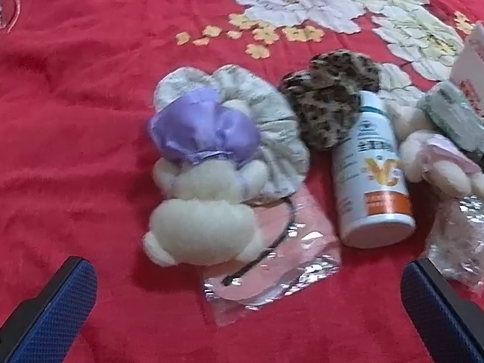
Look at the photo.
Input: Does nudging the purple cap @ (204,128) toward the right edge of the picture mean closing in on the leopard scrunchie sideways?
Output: Yes.
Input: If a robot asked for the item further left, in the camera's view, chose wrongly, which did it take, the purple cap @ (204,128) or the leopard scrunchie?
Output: The leopard scrunchie.
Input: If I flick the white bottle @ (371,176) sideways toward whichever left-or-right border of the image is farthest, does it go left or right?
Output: Left.
